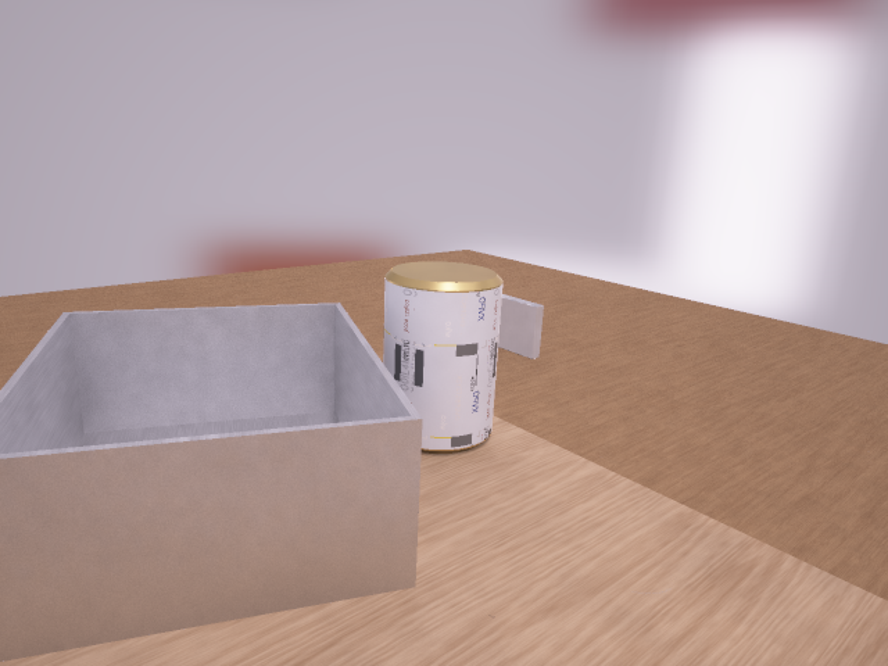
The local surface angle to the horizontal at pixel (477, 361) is 90 deg.
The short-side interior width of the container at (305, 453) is 15.6 centimeters.
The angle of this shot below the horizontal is 17 deg.
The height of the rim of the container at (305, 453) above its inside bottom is 7.7 centimeters.
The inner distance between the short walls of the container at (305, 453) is 18.5 centimeters.
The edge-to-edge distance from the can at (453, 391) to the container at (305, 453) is 2.1 centimeters.
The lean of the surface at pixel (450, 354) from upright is 0 deg.
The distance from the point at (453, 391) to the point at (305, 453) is 15.4 centimeters.
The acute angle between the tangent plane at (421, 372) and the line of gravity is 0 deg.
